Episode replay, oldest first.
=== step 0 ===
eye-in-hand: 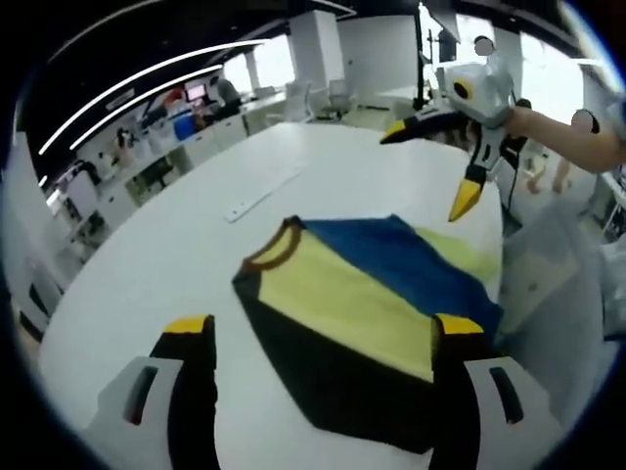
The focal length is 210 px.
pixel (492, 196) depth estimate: 42 centimeters.
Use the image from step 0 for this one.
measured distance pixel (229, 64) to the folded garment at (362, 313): 686 centimeters.
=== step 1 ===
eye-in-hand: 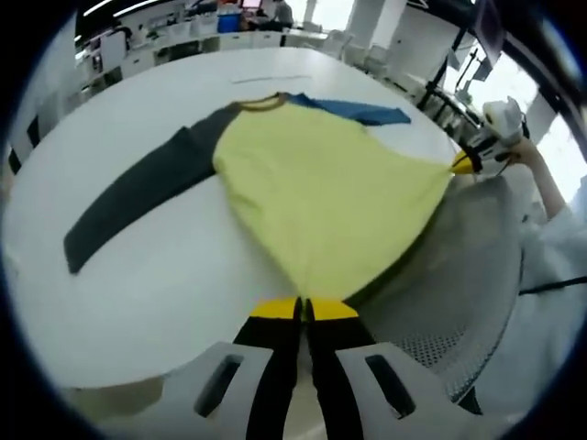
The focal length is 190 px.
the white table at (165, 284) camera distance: 17 centimeters.
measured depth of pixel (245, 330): 8 centimeters.
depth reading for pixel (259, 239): 22 centimeters.
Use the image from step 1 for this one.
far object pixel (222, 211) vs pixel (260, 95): Pixel (260, 95).
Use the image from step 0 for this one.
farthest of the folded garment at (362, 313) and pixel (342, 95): Pixel (342, 95).
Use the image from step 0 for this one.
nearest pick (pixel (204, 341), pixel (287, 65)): Pixel (204, 341).
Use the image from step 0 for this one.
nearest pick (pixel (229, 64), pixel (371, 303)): Pixel (371, 303).
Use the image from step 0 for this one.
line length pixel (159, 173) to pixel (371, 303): 323 centimeters.
